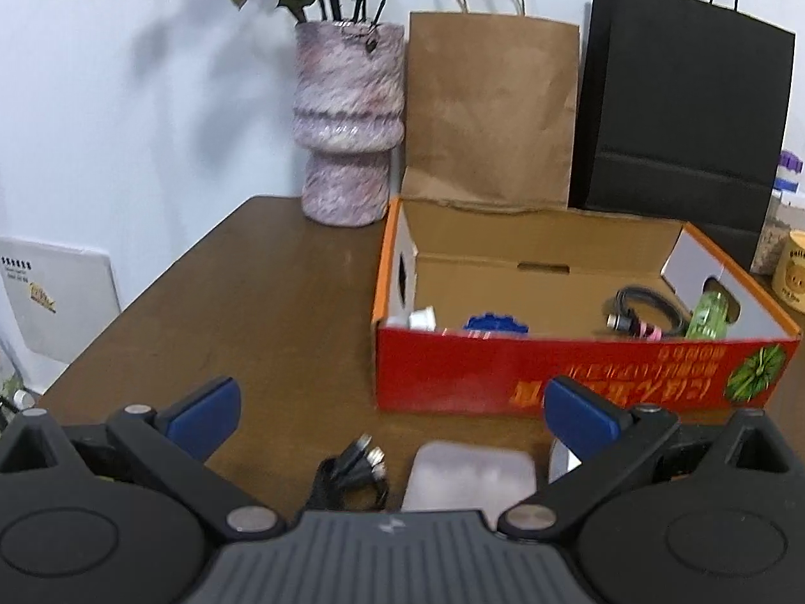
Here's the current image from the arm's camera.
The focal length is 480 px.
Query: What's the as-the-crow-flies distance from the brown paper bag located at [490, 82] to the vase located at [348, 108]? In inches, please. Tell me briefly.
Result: Straight line: 6.6 inches.
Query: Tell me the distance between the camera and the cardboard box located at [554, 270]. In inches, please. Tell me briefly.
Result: I'd estimate 19.6 inches.
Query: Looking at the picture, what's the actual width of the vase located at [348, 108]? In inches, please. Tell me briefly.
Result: Probably around 5.0 inches.
